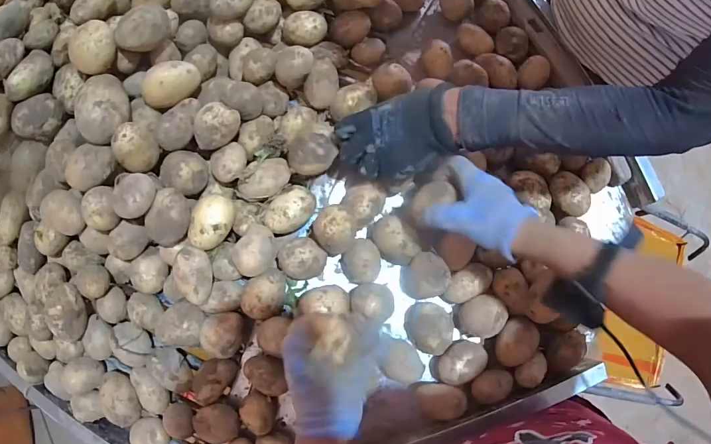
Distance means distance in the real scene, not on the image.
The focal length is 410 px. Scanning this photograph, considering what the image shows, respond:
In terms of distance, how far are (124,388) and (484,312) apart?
0.472 metres

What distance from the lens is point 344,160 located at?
458 millimetres

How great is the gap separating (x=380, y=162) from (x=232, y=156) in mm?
178

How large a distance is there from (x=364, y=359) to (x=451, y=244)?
18.6 cm

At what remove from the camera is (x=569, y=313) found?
39.2 centimetres

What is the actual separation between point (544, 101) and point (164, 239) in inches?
16.82

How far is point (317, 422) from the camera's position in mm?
327

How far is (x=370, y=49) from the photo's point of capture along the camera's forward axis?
0.536 metres

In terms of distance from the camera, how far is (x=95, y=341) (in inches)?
17.86

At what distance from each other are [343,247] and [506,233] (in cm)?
18.0

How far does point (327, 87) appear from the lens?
19.93 inches

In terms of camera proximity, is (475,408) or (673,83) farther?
(475,408)

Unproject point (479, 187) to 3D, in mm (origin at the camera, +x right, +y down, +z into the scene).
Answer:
(122, -36, 395)

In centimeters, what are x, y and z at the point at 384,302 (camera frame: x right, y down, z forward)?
(3.3, 9.4, 46.9)

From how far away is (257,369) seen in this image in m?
0.439

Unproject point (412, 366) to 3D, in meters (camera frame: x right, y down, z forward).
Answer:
(0.066, 0.170, 0.456)

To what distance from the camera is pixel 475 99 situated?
1.213 ft

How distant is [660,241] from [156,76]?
0.799 m

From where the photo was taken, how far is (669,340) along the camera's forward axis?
0.803ft
